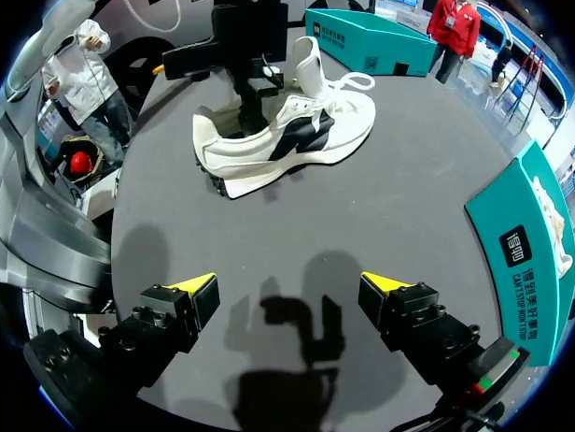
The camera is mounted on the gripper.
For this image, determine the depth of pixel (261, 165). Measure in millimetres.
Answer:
238 millimetres.
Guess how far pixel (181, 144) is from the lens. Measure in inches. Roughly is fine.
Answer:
13 inches.
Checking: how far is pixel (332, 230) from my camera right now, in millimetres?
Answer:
245 millimetres.
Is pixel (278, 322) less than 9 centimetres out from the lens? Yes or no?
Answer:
No.
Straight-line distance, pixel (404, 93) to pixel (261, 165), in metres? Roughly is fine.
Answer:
0.43 metres.
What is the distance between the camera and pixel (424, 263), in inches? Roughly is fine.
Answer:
8 inches.
